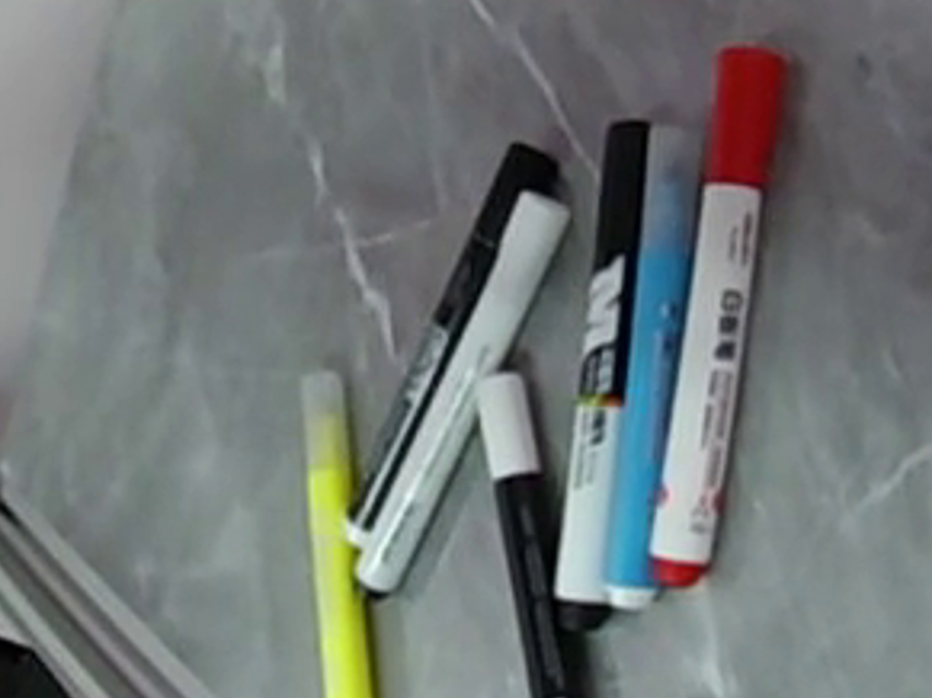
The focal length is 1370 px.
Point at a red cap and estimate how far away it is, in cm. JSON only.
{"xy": [751, 75], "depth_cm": 35.7}
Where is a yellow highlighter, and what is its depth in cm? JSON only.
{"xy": [325, 401], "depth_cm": 47.9}
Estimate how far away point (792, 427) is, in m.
0.340
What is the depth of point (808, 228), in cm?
34.8
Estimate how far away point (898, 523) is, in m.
0.312
